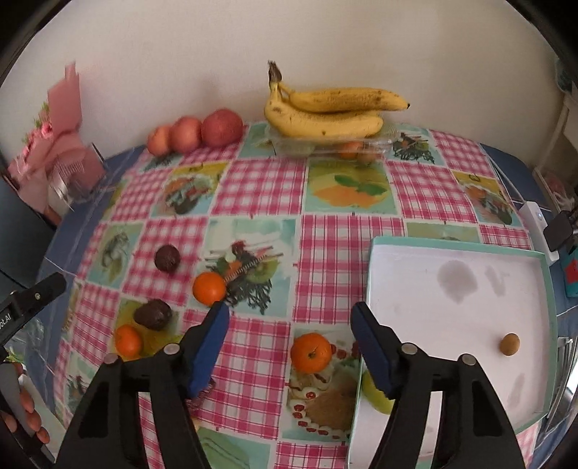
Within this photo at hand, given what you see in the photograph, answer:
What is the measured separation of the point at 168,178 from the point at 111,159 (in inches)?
15.43

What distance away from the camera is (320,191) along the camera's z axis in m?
0.281

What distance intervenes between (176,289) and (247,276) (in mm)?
95

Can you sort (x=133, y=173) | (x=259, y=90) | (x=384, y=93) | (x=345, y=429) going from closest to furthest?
(x=345, y=429) < (x=384, y=93) < (x=259, y=90) < (x=133, y=173)

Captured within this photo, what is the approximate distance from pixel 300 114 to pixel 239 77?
188mm

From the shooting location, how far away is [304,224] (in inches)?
10.28

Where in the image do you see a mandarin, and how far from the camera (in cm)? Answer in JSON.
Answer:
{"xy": [311, 353], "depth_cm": 16.9}

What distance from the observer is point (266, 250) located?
25.4cm

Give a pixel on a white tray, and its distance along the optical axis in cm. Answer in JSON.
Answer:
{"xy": [452, 310], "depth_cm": 18.3}

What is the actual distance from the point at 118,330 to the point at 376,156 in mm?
438

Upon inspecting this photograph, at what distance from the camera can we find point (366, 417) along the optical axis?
0.495ft

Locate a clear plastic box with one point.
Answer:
(332, 144)

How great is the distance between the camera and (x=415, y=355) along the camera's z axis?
6.7 cm

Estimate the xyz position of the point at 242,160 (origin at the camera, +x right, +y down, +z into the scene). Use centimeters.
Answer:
(-7.6, -14.8, 34.8)

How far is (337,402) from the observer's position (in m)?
0.166

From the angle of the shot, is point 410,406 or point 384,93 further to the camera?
point 384,93

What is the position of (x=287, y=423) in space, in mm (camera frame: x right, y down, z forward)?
(-1, 165, 161)

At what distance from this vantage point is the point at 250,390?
18.1cm

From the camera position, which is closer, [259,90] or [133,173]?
[259,90]

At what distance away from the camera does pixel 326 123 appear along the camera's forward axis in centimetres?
26.0
